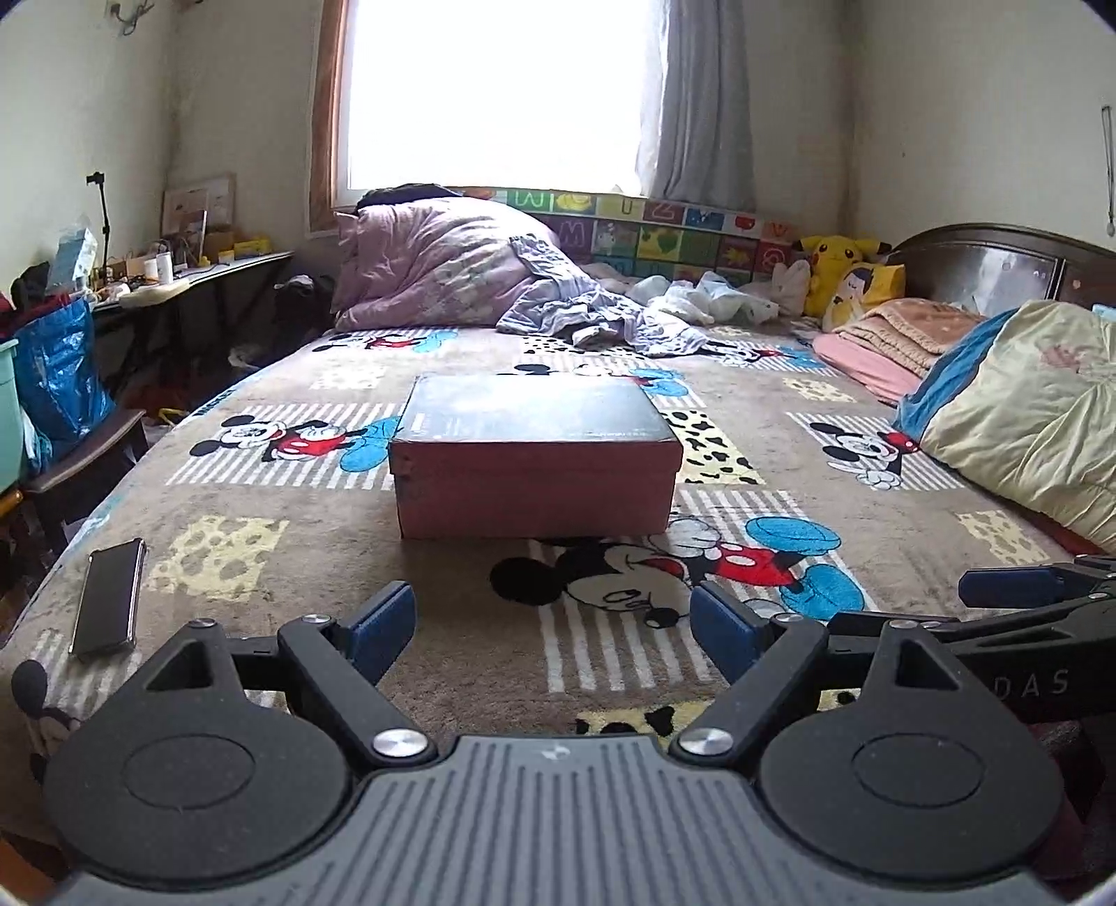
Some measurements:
- With col = 1 - int(2 * x / width), which index would the yellow plush toy get, column 1 or column 0?
= column 0
- With pixel x increasing to the right, is the image centre's x minus the yellow plush toy's x-coordinate negative or positive?
= negative
